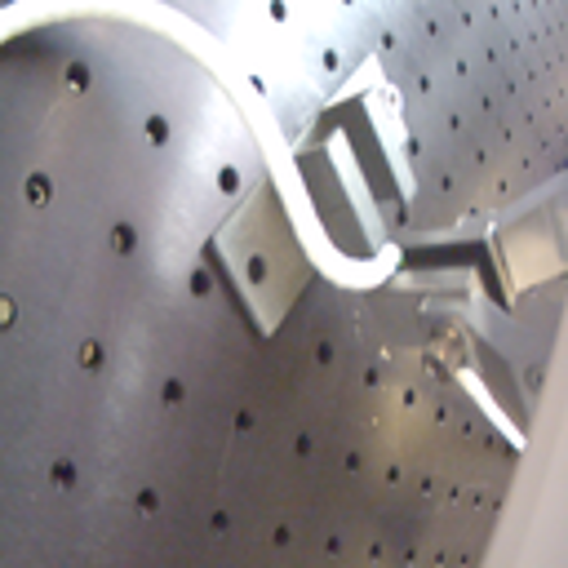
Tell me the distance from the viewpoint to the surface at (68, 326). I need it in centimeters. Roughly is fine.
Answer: That's 11 cm.
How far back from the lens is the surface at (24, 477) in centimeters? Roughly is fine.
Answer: Around 10 cm.
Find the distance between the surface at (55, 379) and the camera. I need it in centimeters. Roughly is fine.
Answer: Approximately 11 cm.
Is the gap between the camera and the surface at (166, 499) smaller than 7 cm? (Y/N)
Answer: N
